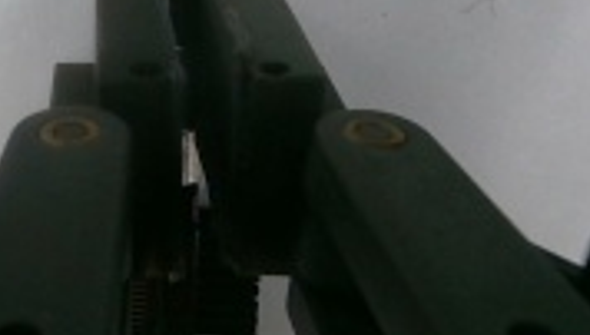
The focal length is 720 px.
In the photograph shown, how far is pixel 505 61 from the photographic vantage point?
0.392ft

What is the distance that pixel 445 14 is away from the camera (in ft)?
0.376

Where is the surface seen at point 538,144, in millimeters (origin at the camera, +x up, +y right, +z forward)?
(4, 37, 125)

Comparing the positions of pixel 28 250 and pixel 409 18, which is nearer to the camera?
pixel 28 250

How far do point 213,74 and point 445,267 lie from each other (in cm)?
3.9

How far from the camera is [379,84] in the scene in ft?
0.377

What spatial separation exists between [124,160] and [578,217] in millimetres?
85

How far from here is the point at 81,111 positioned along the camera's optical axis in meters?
0.080

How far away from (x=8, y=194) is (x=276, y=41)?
0.037 meters

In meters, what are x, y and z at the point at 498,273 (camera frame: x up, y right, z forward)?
(-0.009, 0.017, 0.067)

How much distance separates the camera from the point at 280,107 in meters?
0.084

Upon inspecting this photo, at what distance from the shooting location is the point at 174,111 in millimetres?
84

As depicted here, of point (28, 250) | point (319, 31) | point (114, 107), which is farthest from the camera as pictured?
point (319, 31)

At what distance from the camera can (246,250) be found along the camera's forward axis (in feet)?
0.302

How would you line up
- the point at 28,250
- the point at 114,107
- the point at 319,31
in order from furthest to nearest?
the point at 319,31 > the point at 114,107 > the point at 28,250

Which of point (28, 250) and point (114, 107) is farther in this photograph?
point (114, 107)

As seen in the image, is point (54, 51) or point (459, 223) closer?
point (459, 223)

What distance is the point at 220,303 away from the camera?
103 mm

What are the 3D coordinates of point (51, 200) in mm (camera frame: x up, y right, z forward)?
(-3, -23, 67)

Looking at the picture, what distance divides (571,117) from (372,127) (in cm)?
5.3

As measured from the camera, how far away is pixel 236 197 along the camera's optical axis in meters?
0.088
